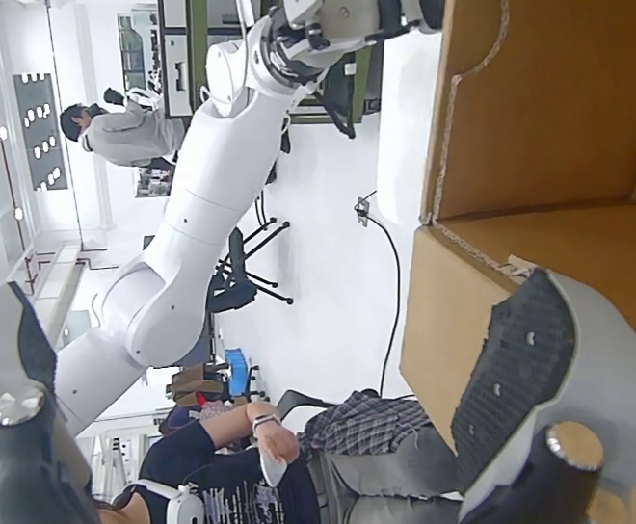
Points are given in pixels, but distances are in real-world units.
The segment joining the point at [356, 41] and the point at [173, 214] has a length of 28.7 centimeters.
The point at [356, 41] appears at a camera distance of 36.4 centimeters.
The distance between the lens and the point at [329, 464] is 104.2 centimeters.
Between the point at [2, 27] and the point at [146, 307], the one closer to the camera is the point at [146, 307].
Out of the point at [318, 325] and the point at [92, 62], closest to the camera is the point at [318, 325].
Measured from the camera, the point at [173, 214] is 53.2 centimeters away.
